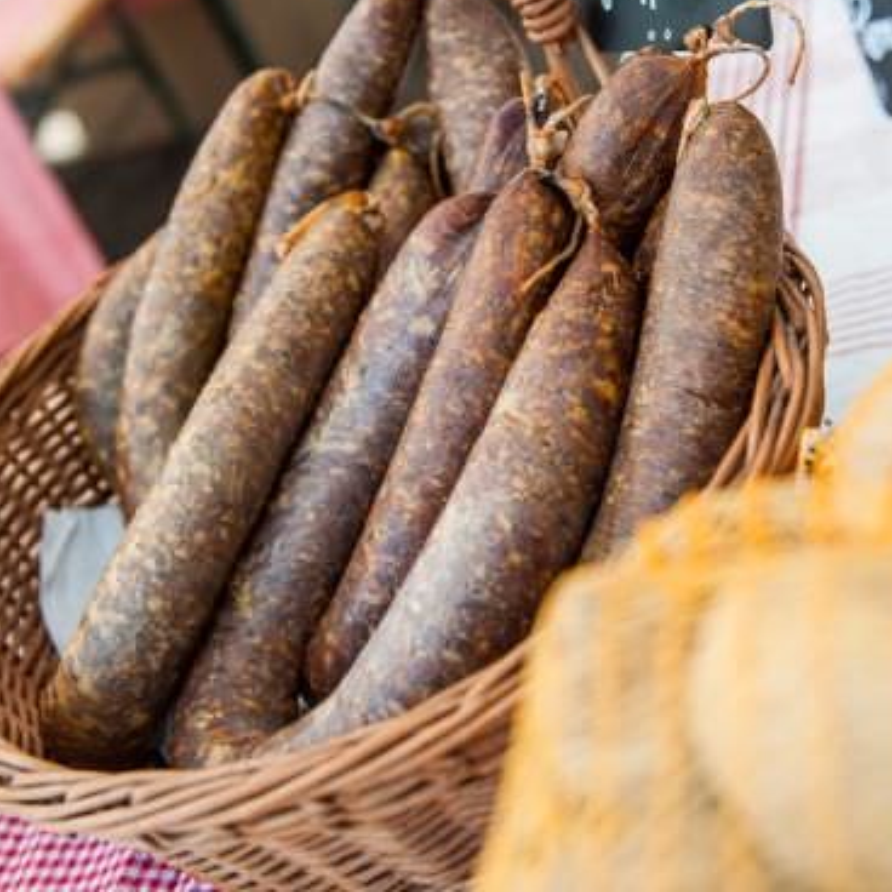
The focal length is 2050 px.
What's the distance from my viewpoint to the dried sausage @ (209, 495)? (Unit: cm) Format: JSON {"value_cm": 64.3}
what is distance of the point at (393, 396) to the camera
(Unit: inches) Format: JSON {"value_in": 25.7}
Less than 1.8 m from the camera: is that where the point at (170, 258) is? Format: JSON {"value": true}
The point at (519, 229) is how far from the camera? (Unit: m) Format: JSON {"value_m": 0.623}
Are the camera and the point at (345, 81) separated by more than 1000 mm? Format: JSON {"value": false}
